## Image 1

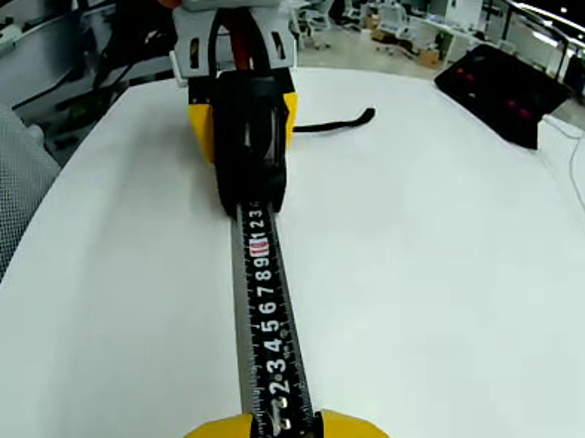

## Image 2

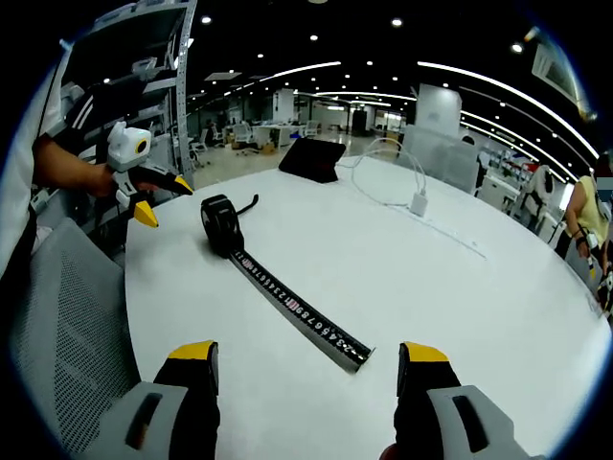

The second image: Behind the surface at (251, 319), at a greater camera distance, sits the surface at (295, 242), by 0.123 metres.
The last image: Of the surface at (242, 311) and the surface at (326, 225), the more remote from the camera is the surface at (326, 225).
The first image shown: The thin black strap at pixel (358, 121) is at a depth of 0.330 metres.
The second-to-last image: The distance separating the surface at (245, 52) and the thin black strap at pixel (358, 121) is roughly 0.144 metres.
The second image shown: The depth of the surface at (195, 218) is 0.404 metres.
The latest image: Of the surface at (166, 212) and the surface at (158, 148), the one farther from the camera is the surface at (158, 148).
